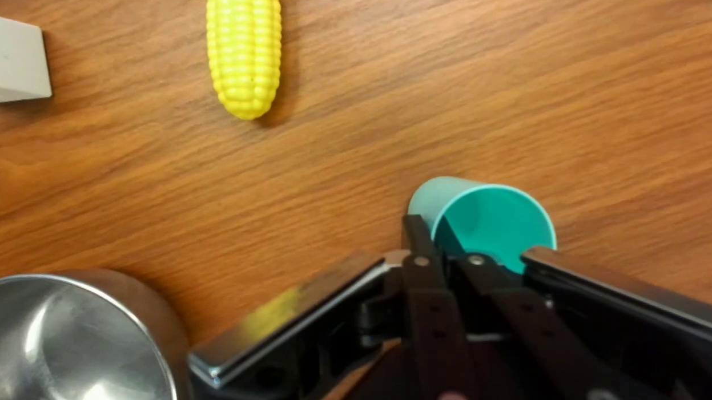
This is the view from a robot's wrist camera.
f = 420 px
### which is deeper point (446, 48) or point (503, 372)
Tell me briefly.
Point (446, 48), it's more distant.

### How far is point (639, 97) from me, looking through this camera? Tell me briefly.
21.6 centimeters.

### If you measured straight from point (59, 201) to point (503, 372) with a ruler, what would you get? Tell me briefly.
It's about 24.6 centimeters.

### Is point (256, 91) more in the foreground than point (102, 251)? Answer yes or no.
yes

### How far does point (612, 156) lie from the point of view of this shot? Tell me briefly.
It's 22.0 centimeters away.

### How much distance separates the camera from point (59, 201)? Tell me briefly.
It's about 23.3 centimeters away.

